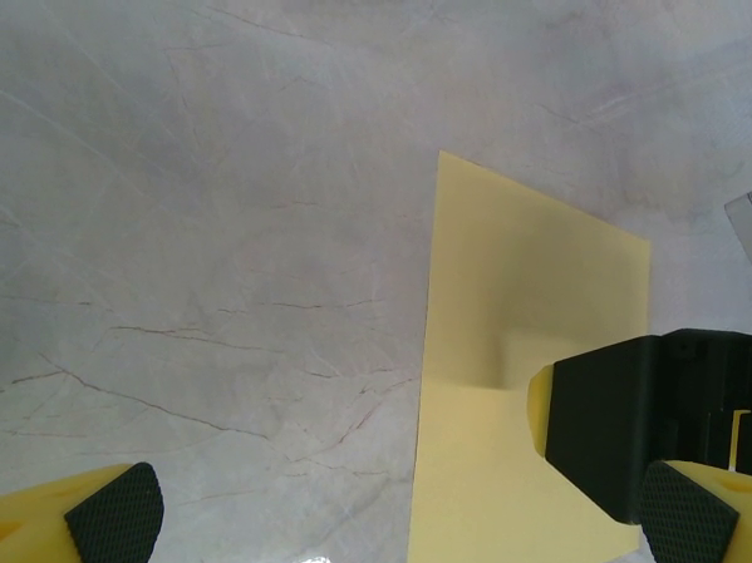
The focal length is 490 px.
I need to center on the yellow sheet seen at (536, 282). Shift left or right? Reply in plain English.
To center on the yellow sheet seen at (536, 282), the arm must translate right.
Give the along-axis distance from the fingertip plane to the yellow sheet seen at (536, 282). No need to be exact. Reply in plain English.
Along where the gripper points, the separation between its tips and the yellow sheet seen at (536, 282) is 6 in.
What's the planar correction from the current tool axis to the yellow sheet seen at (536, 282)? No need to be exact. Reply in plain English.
The in-plane displacement from the gripper axis to the yellow sheet seen at (536, 282) amounts to 3 in right and 1 in down.
